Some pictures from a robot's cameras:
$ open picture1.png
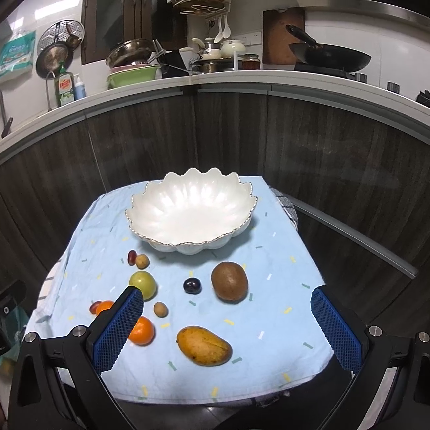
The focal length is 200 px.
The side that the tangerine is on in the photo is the left.
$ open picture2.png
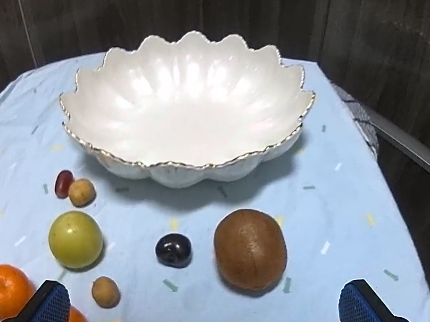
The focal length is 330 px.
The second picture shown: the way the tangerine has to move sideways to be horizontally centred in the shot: right.
